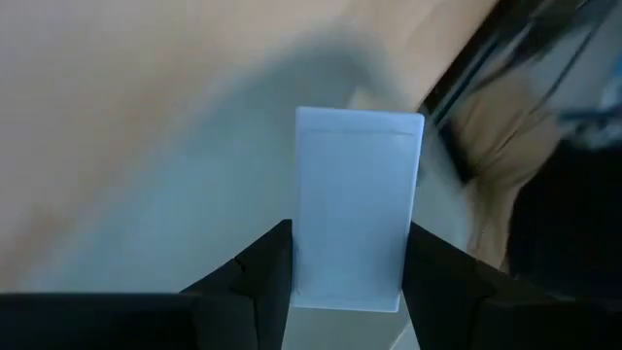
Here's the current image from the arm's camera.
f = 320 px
The pale blue block: how wide? Approximately 3.2 cm
The pale blue block — how long is it? Approximately 5.9 cm
